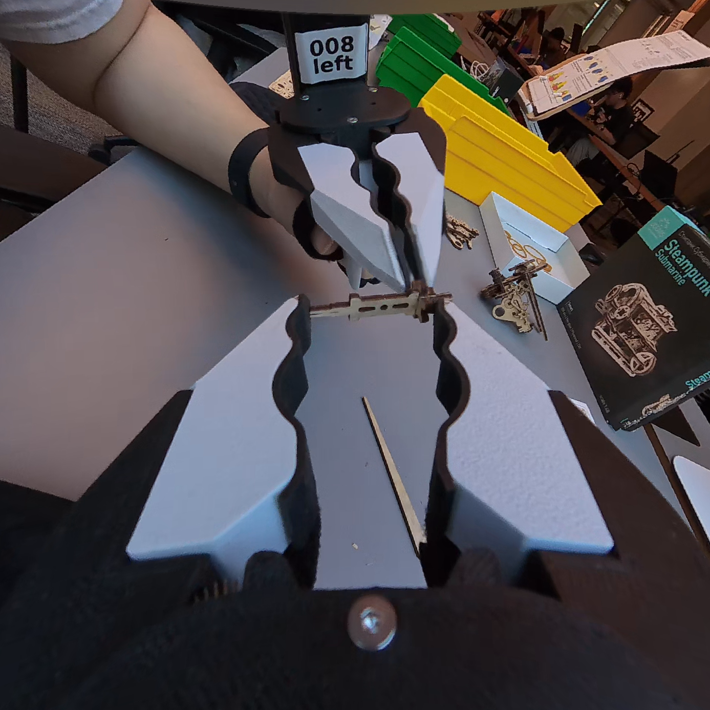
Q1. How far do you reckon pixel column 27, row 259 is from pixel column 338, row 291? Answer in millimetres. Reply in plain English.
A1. distance from pixel column 27, row 259 to pixel column 338, row 291 is roughly 201 millimetres

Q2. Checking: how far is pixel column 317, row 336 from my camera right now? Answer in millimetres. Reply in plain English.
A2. Seen from the camera, pixel column 317, row 336 lies at a depth of 306 millimetres.

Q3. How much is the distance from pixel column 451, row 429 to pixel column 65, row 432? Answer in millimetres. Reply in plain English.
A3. In the real scene, pixel column 451, row 429 and pixel column 65, row 432 are separated by 189 millimetres, point to point.

